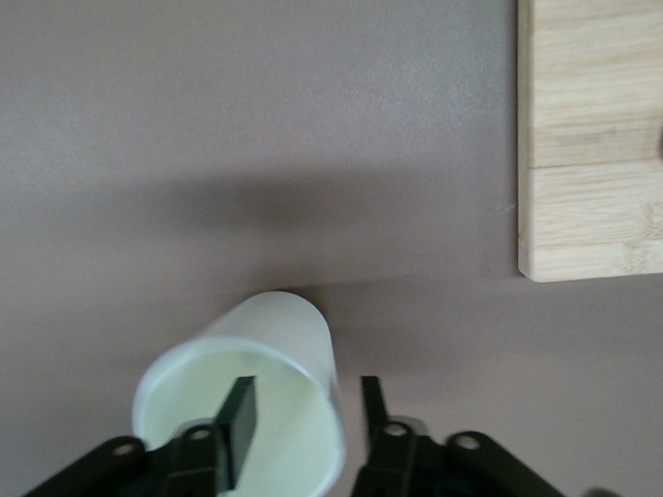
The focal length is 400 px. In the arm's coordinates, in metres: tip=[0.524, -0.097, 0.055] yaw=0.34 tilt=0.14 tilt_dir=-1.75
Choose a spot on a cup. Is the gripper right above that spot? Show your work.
Cup: at (272, 339)
Going straight down, the gripper lands at: (319, 337)
Gap right in the picture ≈ -0.011 m
Gap up in the picture ≈ 0.030 m
Picture right, in the arm's axes = (cos(yaw), sin(yaw)) = (cos(0.34), sin(0.34)) = (0.943, 0.333)
Picture up, in the arm's axes = (-sin(yaw), cos(yaw)) = (-0.333, 0.943)
Move = gap right · picture right + gap up · picture up = -0.011 · (0.943, 0.333) + 0.030 · (-0.333, 0.943) = (-0.020, 0.025) m
New position = tip + move = (0.524, -0.097) + (-0.020, 0.025) = (0.504, -0.072) m
Distance to move = √((-0.020)² + 0.025²) = 0.032 m
Lined up (within 0.02 m)? 0.032 ≥ 0.02, so no
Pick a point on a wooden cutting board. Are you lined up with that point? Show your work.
Wooden cutting board: at (591, 54)
Going straight down, the gripper lands at: (319, 337)
Gap right in the picture ≈ 0.117 m
Gap up in the picture ≈ 0.136 m
Picture right, in the arm's axes = (cos(yaw), sin(yaw)) = (cos(0.34), sin(0.34)) = (0.943, 0.333)
Picture up, in the arm's axes = (-sin(yaw), cos(yaw)) = (-0.333, 0.943)
Move = gap right · picture right + gap up · picture up = 0.117 · (0.943, 0.333) + 0.136 · (-0.333, 0.943) = (0.065, 0.167) m
New position = tip + move = (0.524, -0.097) + (0.065, 0.167) = (0.589, 0.070) m
Distance to move = √(0.065² + 0.167²) = 0.179 m
Lined up (within 0.02 m)? 0.179 ≥ 0.02, so no
